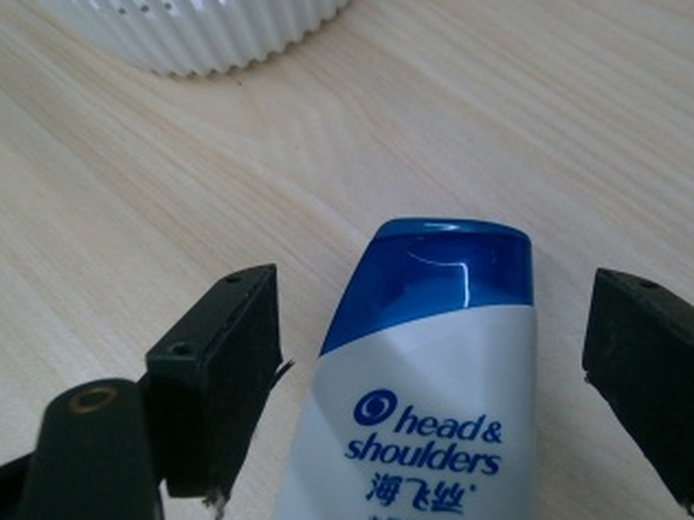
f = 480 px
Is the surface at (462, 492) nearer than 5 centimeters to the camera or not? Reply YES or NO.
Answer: NO
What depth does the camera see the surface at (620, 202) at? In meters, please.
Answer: Approximately 0.145 meters
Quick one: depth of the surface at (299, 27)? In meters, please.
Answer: Approximately 0.170 meters
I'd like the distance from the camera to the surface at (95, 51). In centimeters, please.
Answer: Approximately 19.3 centimeters
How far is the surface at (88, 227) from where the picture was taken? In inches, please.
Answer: Approximately 6.6 inches
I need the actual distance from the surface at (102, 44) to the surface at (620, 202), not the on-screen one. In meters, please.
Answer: Approximately 0.186 meters
